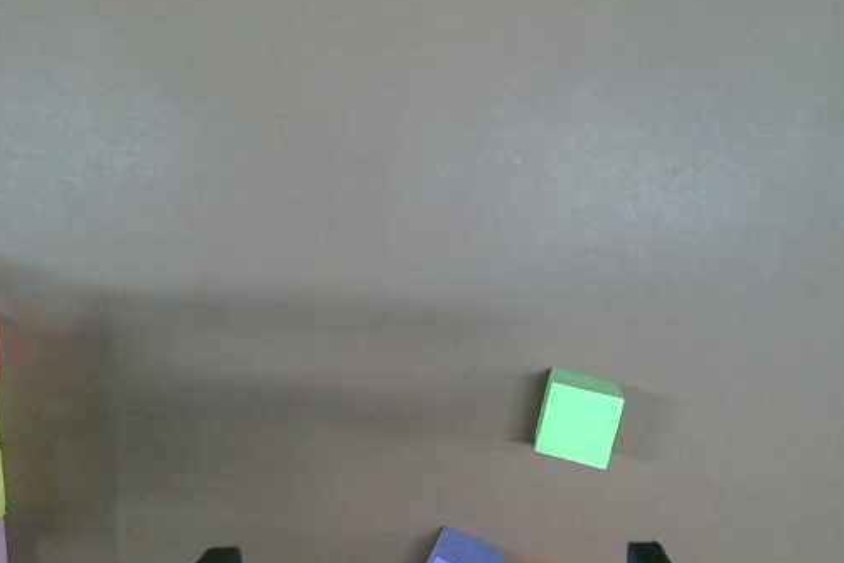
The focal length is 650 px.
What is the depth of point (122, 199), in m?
0.572
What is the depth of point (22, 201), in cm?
57.6
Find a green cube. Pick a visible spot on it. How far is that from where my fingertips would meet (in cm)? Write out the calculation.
Where the fingertips would meet: at (437, 552), depth ≈ 16.4 cm
Green cube: at (583, 405), depth ≈ 52.0 cm
Forward = object depth − fingertip depth = 52.0 − 16.4 = 35.6 cm
Right of the fingertips ≈ 9.3 cm
Down from the fingertips ≈ 1.3 cm
Distance = √(forward² + right² + down²) = √(35.6² + 9.3² + 1.3²) = 36.8 cm
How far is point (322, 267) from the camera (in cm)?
57.2
